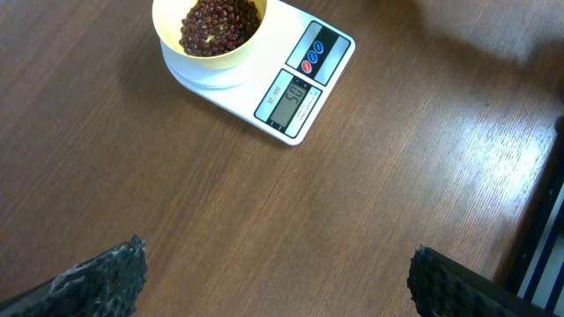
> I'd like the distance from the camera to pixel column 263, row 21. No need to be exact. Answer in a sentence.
The distance from the camera to pixel column 263, row 21 is 0.28 m.
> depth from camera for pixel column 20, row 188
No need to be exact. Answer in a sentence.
The distance between the camera and pixel column 20, row 188 comes out to 0.35 m.
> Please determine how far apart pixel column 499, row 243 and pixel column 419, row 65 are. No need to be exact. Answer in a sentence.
In the real scene, pixel column 499, row 243 and pixel column 419, row 65 are separated by 0.22 m, point to point.
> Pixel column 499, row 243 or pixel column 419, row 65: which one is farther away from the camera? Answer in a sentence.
Of pixel column 499, row 243 and pixel column 419, row 65, the camera is farther from pixel column 419, row 65.
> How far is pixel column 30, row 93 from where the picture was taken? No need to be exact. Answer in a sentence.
The camera sees pixel column 30, row 93 at a depth of 0.38 m.
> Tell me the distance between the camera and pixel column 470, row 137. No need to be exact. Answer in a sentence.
The z-distance from the camera to pixel column 470, row 137 is 0.33 m.
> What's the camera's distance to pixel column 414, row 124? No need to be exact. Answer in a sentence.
From the viewpoint of this photo, pixel column 414, row 124 is 0.34 m away.
